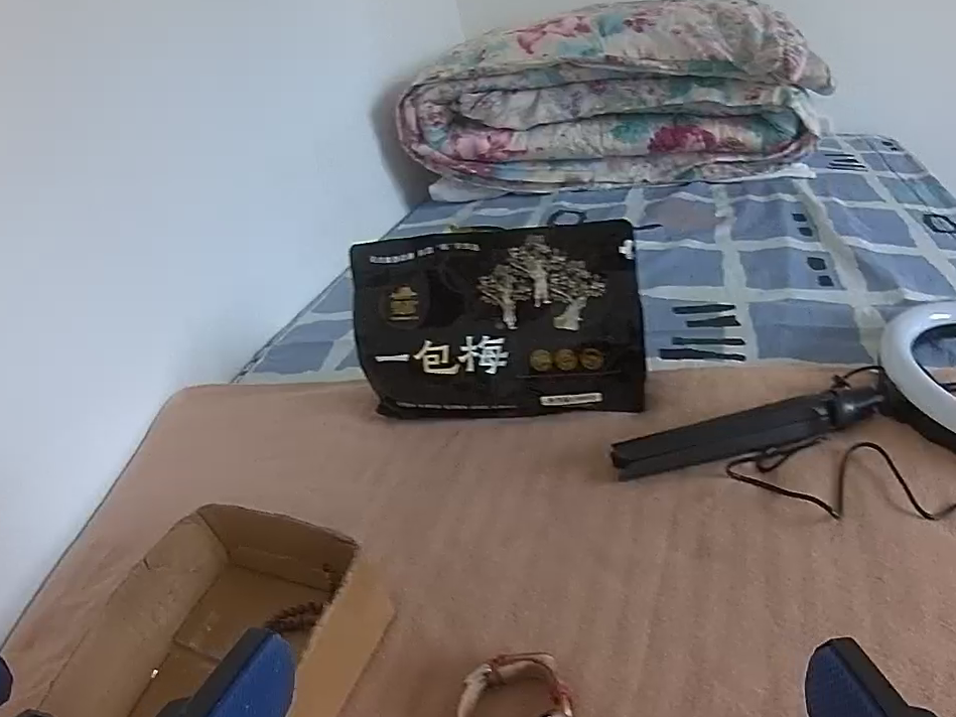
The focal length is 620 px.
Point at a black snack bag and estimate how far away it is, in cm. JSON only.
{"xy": [505, 338], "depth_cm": 48.7}
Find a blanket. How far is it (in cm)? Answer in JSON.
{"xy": [741, 610], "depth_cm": 33.9}
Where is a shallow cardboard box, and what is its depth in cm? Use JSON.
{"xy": [338, 666], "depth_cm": 32.0}
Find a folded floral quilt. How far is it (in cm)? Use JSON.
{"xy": [610, 92], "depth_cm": 90.8}
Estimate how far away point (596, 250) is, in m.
0.446
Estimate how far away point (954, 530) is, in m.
0.344
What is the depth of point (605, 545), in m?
0.397
